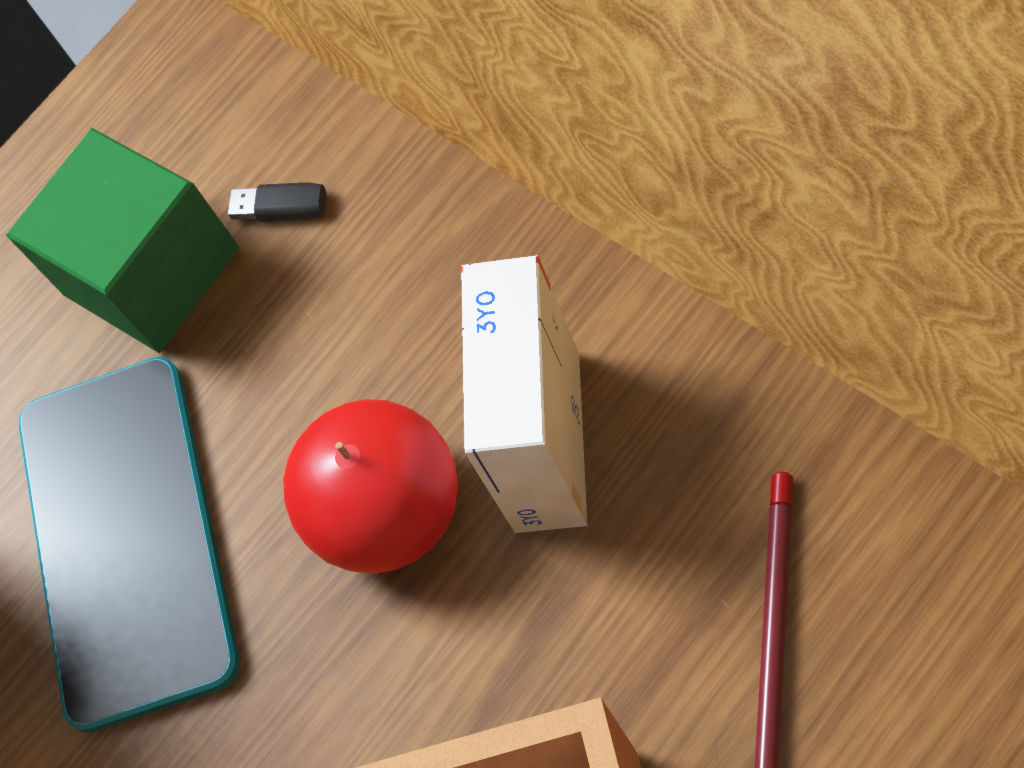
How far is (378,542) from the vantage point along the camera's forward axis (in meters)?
0.62

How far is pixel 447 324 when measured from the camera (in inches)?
27.46

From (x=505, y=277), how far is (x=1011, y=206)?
19.7 centimetres

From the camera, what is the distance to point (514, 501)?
62.5 centimetres

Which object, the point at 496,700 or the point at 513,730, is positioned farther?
the point at 496,700

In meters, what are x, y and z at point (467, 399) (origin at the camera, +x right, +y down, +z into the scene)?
(-0.015, 0.005, 0.591)

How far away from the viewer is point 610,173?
638 mm

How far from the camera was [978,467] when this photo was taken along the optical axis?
24.74 inches

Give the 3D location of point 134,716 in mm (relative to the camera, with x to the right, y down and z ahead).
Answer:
(-138, 122, 653)

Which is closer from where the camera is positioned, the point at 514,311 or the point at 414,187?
the point at 514,311

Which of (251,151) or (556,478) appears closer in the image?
(556,478)

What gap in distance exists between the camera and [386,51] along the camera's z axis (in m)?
0.69

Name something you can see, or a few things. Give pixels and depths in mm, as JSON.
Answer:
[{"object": "phone", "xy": [126, 547], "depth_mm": 678}, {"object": "USB stick", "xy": [278, 202], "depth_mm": 727}]

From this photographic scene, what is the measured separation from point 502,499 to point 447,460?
2.6cm

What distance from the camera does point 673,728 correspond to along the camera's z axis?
613mm

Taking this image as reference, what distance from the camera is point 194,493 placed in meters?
0.68

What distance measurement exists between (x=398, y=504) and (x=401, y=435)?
25mm

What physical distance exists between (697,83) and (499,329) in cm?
11.7
